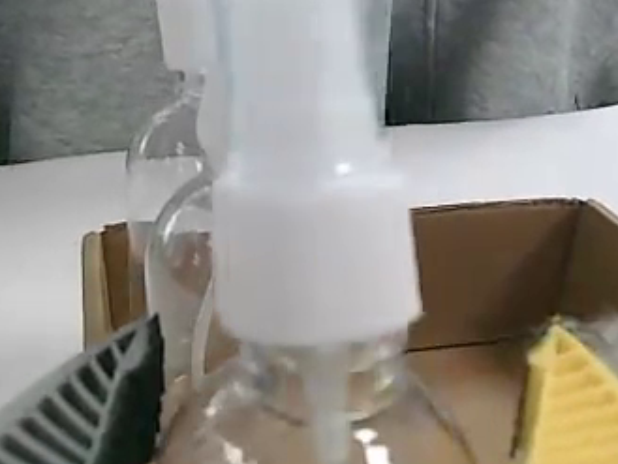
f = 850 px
(1) What's the distance to the point at (57,42) from the camera position? (Unit: centimeters)
Solution: 39.1 cm or so.
(2) Which is farther out, the point at (579,179) or the point at (617,320)?
Solution: It's the point at (579,179).
(3) What is the distance between the camera and the point at (551,46)? (Unit: centimeters)
Solution: Maybe 47.5 cm.
(4) What's the camera's distance to the point at (8,245)? (Unit: centimeters)
Solution: The depth is 34.7 cm.
